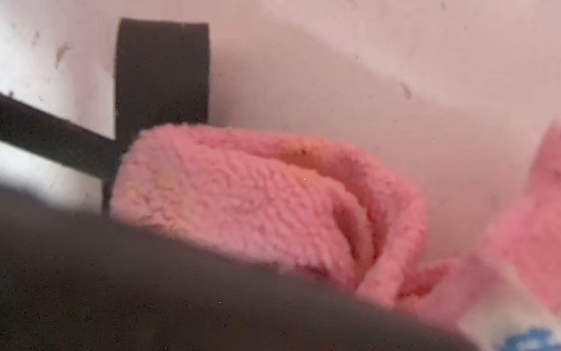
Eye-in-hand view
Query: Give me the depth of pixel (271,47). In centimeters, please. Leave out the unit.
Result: 11.7
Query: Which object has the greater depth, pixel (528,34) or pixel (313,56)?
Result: pixel (313,56)
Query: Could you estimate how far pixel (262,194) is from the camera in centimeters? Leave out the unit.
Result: 8.6
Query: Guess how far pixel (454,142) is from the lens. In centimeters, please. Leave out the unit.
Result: 10.0
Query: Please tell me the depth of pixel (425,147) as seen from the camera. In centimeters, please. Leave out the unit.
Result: 10.3
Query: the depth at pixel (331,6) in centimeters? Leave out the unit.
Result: 11.1
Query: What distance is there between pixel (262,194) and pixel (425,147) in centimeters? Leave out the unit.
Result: 4.3
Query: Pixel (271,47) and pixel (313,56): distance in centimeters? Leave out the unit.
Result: 1.2
